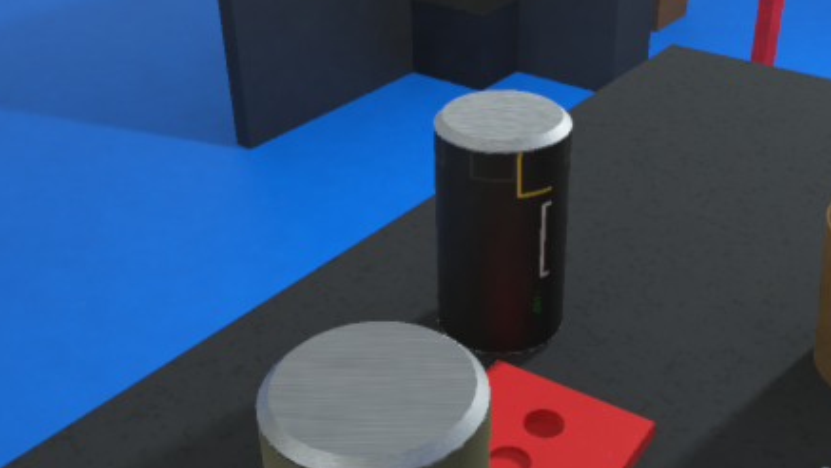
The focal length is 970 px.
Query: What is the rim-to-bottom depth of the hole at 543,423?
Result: 0.7 cm
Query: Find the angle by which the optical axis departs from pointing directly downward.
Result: 59 degrees
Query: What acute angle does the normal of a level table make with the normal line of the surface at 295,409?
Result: 0 degrees
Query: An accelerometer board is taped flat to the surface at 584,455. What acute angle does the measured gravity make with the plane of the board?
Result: 90 degrees
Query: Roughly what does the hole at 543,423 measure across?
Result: 1.9 cm
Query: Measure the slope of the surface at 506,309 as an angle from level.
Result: 90 degrees
